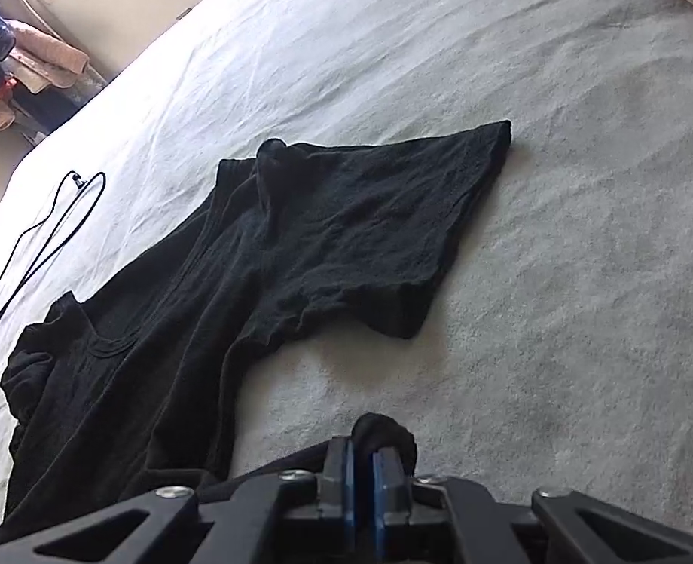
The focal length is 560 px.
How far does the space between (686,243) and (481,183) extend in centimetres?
10.0

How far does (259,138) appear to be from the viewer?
45.3 centimetres

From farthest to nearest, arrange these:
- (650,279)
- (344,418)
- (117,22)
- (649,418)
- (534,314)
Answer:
(117,22), (344,418), (534,314), (650,279), (649,418)

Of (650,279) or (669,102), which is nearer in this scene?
(650,279)

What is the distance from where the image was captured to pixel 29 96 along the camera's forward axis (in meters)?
2.21

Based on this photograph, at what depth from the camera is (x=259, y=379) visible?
0.27 m

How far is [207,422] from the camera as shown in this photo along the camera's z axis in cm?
25.7

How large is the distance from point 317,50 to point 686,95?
36.6cm

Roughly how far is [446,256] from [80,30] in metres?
2.66

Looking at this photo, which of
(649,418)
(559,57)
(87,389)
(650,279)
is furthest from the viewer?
(87,389)

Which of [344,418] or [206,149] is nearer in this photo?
[344,418]

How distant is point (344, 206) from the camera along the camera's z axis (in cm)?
30.7

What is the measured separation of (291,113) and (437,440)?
12.93 inches

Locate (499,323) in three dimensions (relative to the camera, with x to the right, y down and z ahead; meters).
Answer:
(0.056, 0.015, 0.201)

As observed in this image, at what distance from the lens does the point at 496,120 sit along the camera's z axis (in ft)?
0.90

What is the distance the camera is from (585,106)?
9.43 inches

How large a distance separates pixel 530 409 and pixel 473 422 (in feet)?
0.07

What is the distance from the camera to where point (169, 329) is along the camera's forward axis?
1.147ft

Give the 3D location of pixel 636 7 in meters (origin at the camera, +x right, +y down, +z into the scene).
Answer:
(0.162, -0.158, 0.260)

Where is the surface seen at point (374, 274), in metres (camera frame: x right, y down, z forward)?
(0.013, -0.004, 0.253)

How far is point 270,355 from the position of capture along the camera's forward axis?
27.0cm

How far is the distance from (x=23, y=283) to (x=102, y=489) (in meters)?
0.57

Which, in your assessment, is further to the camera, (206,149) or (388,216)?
(206,149)
